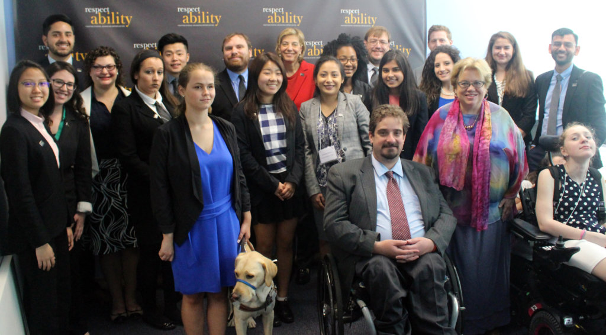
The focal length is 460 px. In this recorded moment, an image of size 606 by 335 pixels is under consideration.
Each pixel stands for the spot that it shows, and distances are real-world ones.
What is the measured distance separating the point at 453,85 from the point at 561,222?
1025 millimetres

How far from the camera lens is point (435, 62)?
11.7 feet

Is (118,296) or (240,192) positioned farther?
(118,296)

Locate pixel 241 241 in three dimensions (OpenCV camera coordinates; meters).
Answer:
(-0.34, 0.41, 2.56)

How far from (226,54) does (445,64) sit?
1674mm

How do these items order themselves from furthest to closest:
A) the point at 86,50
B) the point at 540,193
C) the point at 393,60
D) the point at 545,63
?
1. the point at 545,63
2. the point at 86,50
3. the point at 393,60
4. the point at 540,193

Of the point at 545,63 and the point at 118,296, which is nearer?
the point at 118,296

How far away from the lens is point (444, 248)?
2.38 metres

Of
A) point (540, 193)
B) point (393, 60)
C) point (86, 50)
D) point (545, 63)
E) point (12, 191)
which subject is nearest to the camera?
point (12, 191)

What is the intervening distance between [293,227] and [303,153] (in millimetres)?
508

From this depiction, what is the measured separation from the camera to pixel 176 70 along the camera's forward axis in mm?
3551

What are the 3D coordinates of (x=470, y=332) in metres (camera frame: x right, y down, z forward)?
(1.02, 1.01, 2.79)

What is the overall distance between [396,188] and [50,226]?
1.88 m

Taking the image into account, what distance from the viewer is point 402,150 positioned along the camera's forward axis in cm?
329

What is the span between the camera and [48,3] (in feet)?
12.6

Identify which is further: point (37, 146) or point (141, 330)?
point (141, 330)

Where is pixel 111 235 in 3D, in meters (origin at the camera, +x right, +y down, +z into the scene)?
(-1.28, 0.45, 3.06)

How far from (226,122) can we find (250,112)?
46 cm

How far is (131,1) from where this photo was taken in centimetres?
404

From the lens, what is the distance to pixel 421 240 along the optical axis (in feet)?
7.61

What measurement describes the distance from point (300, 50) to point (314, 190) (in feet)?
3.98

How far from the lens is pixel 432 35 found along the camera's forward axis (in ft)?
14.2

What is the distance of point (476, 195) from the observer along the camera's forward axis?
107 inches
